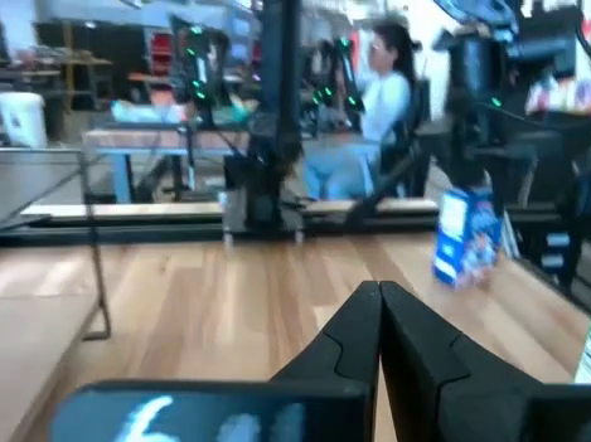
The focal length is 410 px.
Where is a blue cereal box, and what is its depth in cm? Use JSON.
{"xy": [470, 224], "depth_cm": 50.6}
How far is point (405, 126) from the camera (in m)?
1.920
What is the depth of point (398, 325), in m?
0.081
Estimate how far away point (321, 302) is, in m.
0.478
